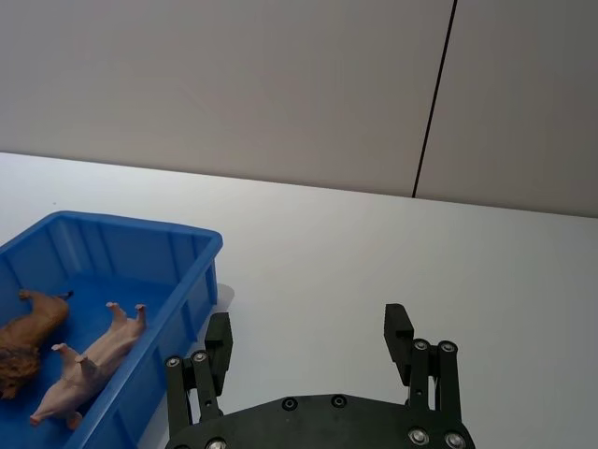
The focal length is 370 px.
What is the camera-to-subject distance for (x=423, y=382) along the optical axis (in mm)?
134

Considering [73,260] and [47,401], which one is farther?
[73,260]

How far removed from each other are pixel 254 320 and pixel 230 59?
0.369 meters

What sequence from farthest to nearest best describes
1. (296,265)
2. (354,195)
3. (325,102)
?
1. (354,195)
2. (325,102)
3. (296,265)

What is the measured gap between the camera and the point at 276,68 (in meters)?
0.513

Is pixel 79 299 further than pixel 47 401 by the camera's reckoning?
Yes

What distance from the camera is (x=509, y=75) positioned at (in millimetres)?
463

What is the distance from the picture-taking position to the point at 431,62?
47.2 cm

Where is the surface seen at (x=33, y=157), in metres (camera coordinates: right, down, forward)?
(-0.475, -0.121, 0.654)

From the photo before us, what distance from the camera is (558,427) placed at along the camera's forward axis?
0.889 ft

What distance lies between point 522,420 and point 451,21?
1.420 ft

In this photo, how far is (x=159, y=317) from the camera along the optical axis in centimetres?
25.3

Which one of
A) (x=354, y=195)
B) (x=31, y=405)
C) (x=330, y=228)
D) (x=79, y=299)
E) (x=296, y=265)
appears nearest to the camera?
(x=31, y=405)

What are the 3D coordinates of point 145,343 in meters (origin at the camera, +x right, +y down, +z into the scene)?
(-0.097, 0.076, 0.233)

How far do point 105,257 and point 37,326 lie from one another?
9.5cm

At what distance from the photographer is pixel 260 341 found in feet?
1.087

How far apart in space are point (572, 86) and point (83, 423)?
1.948 feet

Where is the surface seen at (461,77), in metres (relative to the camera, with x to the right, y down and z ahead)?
(0.212, -0.192, 0.475)

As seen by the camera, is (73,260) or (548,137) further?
(548,137)

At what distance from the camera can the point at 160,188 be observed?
22.33 inches

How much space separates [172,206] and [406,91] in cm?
36.2

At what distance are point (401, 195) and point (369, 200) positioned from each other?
61 millimetres

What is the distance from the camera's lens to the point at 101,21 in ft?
1.713
